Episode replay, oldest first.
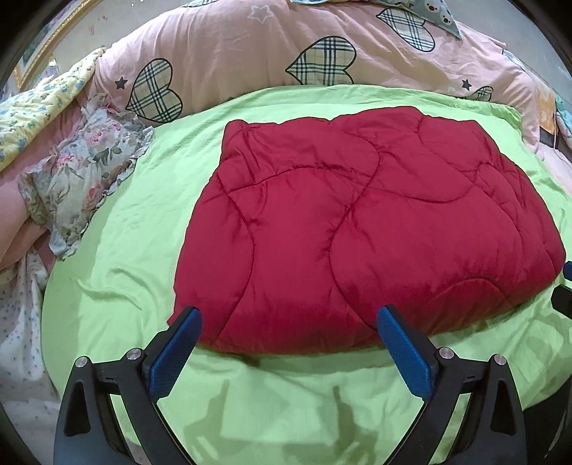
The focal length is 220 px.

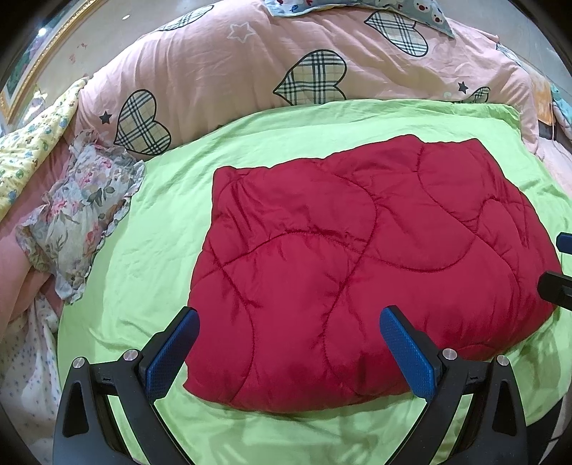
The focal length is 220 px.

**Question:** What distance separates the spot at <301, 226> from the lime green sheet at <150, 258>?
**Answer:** about 316 mm

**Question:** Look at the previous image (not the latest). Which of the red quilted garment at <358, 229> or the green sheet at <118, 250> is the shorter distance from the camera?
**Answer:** the red quilted garment

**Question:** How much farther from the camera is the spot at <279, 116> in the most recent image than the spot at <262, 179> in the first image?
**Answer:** 261 mm

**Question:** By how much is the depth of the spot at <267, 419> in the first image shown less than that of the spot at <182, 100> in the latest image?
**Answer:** 273 mm

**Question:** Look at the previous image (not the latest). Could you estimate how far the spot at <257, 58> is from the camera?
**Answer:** about 422 mm

